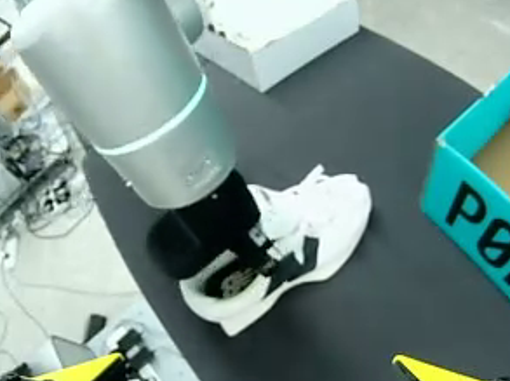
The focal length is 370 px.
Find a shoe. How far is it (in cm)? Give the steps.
Position in the image: (314, 221)
Endpoints: (222, 329), (334, 176)
Size in the image = sqrt((334 - 222)^2 + (329 - 176)^2) = 190 px
Actual size: about 25.9 cm
Depth = focal length * actual size / size in the image = 370 * 25.9 / 190 = 50.4 cm
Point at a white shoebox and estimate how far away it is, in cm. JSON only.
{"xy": [275, 18], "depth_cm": 66.1}
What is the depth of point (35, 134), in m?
2.008
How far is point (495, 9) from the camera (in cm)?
180.1
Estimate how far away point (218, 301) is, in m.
0.451
